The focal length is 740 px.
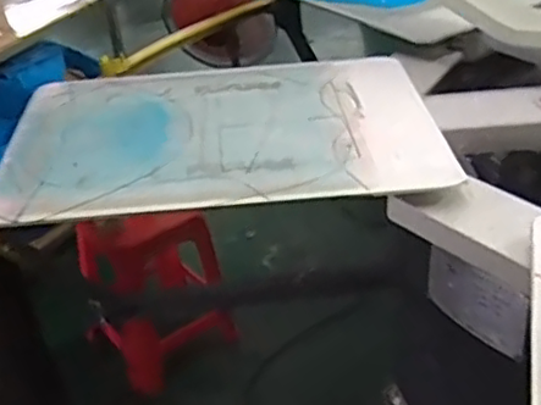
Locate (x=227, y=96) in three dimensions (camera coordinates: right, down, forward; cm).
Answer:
(-9.3, -23.0, 162.2)

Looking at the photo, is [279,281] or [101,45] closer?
[279,281]

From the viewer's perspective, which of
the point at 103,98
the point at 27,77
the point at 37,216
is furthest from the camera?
the point at 27,77

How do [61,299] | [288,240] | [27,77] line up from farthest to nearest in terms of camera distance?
[288,240]
[27,77]
[61,299]

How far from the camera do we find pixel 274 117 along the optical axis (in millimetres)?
1528

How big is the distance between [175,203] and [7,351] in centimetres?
77.9

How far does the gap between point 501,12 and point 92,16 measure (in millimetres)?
1449

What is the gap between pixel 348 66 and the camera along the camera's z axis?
1.716 m

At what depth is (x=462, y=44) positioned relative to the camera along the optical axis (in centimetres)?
193.9

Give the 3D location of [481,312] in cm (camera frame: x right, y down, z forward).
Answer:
(39.1, 20.4, 137.4)

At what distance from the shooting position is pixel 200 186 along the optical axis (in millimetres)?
1302

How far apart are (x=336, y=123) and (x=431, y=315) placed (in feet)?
1.917

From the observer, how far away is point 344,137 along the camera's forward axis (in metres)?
1.420

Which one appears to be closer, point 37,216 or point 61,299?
point 37,216

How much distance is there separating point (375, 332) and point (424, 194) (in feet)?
2.244

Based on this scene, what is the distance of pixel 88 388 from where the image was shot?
1.907m

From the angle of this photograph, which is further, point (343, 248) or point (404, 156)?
point (343, 248)

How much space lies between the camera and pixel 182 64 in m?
2.705

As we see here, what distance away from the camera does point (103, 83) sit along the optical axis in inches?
67.57

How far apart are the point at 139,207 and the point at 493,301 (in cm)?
65.5

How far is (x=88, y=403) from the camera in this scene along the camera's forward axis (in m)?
1.903

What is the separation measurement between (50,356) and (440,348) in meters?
0.956

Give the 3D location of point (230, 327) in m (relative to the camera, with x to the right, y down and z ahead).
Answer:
(-0.109, 0.338, 2.008)
